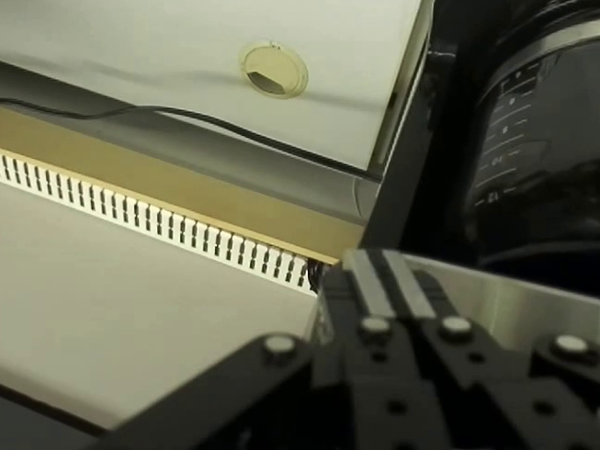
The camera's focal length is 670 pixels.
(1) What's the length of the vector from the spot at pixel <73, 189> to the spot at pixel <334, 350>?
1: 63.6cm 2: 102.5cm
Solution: 1
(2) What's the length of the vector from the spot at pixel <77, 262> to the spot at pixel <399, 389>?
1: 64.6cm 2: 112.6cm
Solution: 1
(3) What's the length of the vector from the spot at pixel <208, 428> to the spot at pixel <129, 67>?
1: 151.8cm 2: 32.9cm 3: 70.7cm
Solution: 3
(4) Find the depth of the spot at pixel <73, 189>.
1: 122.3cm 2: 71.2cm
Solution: 2
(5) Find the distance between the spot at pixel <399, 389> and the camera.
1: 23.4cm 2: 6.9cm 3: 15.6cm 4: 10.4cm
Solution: 4
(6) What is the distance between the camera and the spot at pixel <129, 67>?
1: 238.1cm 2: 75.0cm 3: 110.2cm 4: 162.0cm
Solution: 2
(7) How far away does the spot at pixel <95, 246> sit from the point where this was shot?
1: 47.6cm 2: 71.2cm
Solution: 2
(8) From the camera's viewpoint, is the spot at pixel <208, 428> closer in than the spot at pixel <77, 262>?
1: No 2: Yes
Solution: 2
